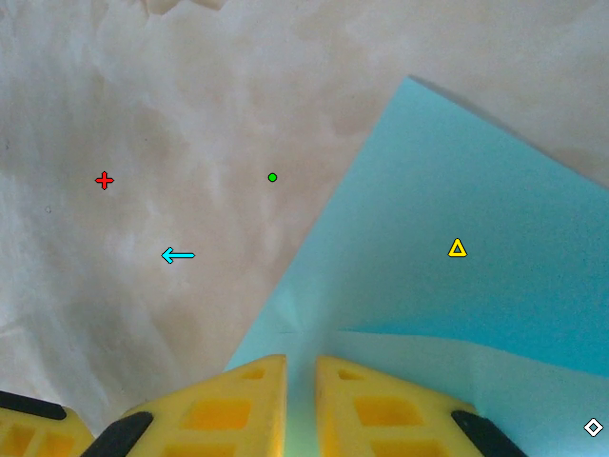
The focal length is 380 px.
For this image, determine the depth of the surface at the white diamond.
about 6.3 centimetres

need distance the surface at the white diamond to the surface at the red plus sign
about 16.2 centimetres

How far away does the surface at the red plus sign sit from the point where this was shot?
about 14.7 centimetres

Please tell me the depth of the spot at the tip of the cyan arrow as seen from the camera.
about 12.8 centimetres

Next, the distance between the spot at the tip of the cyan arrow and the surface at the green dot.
about 5.4 centimetres

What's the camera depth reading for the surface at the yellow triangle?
about 7.3 centimetres

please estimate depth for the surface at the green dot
about 9.8 centimetres

